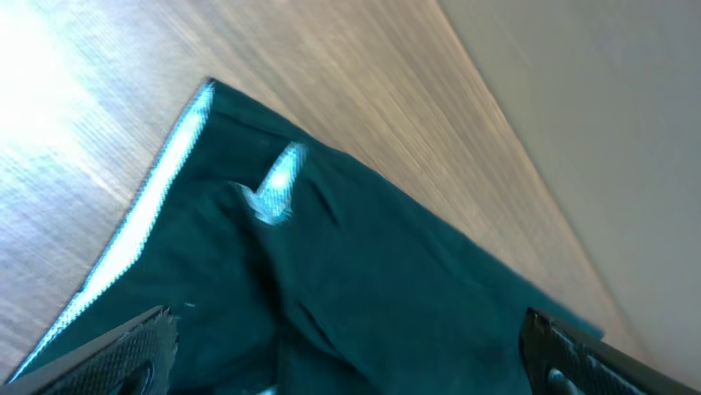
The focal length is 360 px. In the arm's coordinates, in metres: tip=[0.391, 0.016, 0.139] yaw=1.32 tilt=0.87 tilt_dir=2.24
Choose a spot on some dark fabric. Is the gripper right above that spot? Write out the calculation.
Dark fabric: pixel (344, 301)
Where the gripper would land: (205, 291)
Offset right in the picture ≈ 0.106 m
Offset up in the picture ≈ -0.010 m
Picture right, in the arm's axes = (cos(yaw), sin(yaw)) = (cos(1.32), sin(1.32)) = (0.248, 0.969)
Picture up, in the arm's axes = (-sin(yaw), cos(yaw)) = (-0.969, 0.248)
Move = offset right × picture right + offset up × picture up = 0.106 × (0.248, 0.969) + (-0.010) × (-0.969, 0.248) = (0.036, 0.100) m
Target = tip + move = (0.391, 0.016) + (0.036, 0.100) = (0.427, 0.116) m
Length of the move = √(0.036² + 0.100²) = 0.106 m
Lined up (within 0.02 m)? 0.106 ≥ 0.02, so no
